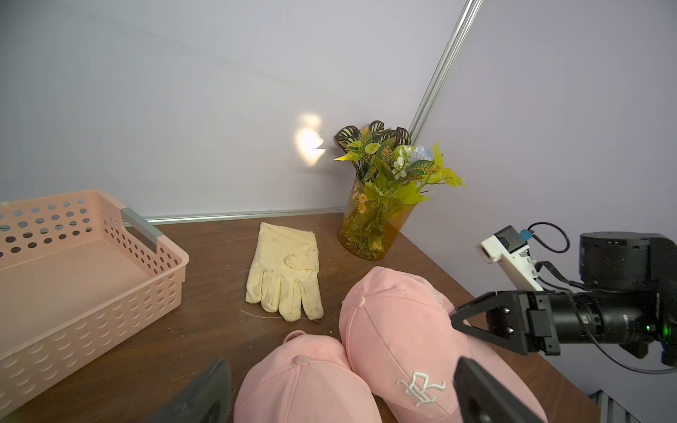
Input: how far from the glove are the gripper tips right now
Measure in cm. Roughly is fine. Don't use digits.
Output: thirty-five centimetres
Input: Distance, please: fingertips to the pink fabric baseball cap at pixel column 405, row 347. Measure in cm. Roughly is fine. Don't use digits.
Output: twenty centimetres
